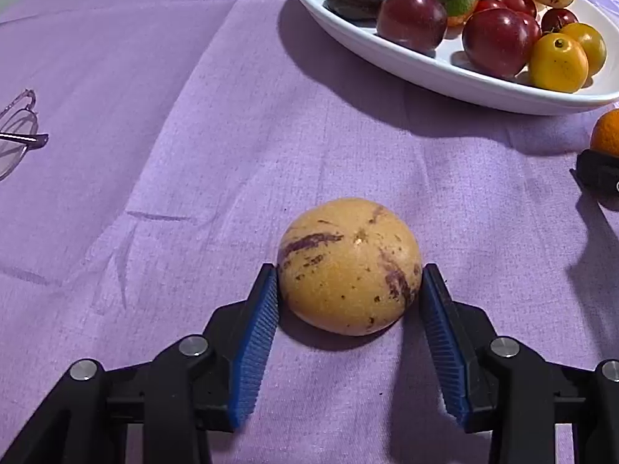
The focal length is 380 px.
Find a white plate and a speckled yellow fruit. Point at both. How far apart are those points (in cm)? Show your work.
White plate: pixel (447, 73), depth ≈ 16.0 cm
Speckled yellow fruit: pixel (350, 259), depth ≈ 10.3 cm
Offset across the image ≈ 8.0 cm
Depth offset = 16.0 − 10.3 = 5.7 cm
Straight-line distance = √(offset across the image² + depth offset²) = √(8.0² + 5.7²) = 9.8 cm
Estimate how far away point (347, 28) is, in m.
0.175
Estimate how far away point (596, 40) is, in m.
0.201
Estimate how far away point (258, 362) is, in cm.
8.7
